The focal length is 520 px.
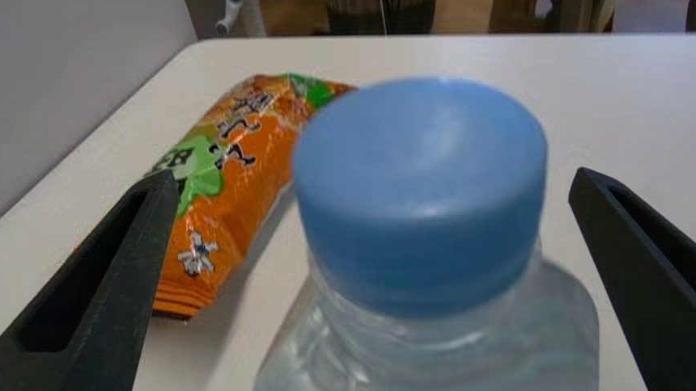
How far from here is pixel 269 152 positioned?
1.018ft

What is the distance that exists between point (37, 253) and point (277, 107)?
181mm

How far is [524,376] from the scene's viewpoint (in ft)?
0.72

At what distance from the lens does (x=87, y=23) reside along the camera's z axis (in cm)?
42.8

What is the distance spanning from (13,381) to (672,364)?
9.9 centimetres

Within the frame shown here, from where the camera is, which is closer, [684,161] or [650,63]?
[684,161]

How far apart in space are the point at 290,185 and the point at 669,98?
268 millimetres

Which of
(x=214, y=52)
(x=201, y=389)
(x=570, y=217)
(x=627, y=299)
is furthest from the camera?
(x=214, y=52)

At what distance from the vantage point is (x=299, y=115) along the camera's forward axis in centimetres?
34.3

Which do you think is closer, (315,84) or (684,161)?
(684,161)

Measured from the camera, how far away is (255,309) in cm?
27.0

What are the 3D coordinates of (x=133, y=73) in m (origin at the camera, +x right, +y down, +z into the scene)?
(-0.199, -0.114, 0.483)

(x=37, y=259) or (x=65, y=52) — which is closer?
(x=37, y=259)

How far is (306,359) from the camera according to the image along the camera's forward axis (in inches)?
9.48

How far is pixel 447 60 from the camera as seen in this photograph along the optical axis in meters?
0.45

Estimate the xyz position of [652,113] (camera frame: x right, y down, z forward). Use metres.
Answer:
(0.205, -0.055, 0.353)

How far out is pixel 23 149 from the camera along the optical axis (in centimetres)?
38.0

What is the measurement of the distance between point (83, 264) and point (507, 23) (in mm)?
2026

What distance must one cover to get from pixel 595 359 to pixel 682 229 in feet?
0.33

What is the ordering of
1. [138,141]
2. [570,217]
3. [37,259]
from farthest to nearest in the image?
[138,141] → [37,259] → [570,217]

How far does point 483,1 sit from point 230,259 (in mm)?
2239

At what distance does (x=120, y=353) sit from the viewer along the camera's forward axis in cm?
8.4

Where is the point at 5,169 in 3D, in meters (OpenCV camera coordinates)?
(-0.245, -0.019, 0.367)
